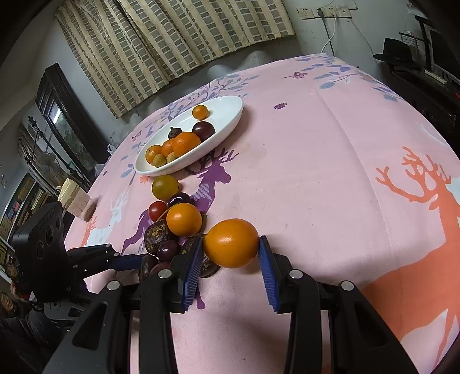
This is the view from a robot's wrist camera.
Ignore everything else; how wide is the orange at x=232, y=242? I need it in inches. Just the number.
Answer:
1.5
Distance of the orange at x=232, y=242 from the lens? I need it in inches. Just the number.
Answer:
4.4
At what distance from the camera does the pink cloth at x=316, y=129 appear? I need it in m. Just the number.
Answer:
0.205
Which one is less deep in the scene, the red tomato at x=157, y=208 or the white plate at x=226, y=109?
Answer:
red tomato
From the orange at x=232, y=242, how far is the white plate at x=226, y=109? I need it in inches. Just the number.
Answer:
13.1
